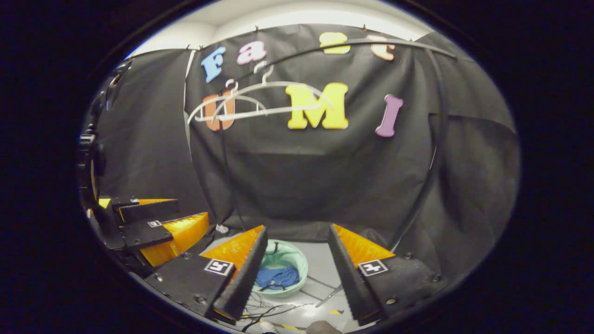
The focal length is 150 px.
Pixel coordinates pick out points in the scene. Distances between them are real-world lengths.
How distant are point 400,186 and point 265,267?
1.023 meters

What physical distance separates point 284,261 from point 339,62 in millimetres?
1271

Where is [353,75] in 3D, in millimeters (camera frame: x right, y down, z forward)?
(305, -599, 628)

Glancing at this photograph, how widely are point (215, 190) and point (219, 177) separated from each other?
0.145m

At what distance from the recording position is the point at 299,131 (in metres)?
0.799

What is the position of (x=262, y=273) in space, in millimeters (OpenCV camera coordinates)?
(-185, 605, 581)

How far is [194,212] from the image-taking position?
0.949 meters

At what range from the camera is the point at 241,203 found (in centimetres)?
106.0

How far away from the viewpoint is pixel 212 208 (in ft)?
3.578

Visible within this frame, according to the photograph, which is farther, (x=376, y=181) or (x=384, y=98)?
(x=376, y=181)

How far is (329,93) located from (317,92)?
0.216 ft

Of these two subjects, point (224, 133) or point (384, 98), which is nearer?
point (384, 98)

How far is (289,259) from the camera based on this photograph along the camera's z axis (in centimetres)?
61.7

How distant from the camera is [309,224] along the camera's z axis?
3.647ft

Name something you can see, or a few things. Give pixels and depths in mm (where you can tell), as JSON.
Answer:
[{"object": "hangers", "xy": [254, 100]}, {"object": "hamper", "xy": [297, 266], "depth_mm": 581}, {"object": "garment", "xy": [277, 277], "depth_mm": 558}]

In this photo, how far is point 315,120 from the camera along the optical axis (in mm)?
758

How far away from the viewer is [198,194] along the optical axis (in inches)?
39.54

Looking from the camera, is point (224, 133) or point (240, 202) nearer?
point (224, 133)
